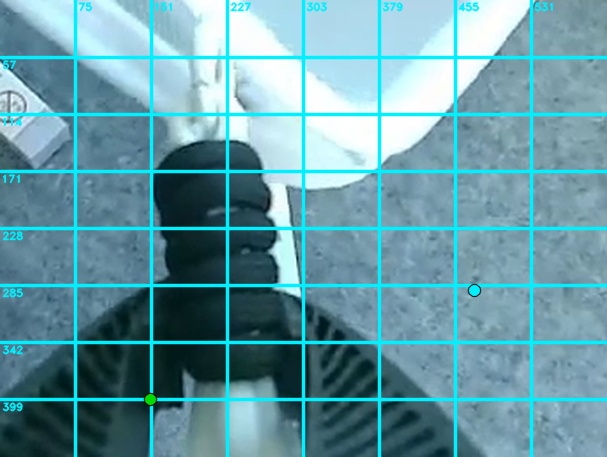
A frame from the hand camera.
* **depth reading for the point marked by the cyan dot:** 27.2 cm
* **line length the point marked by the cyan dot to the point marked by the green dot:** 17.8 cm
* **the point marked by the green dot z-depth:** 11.3 cm
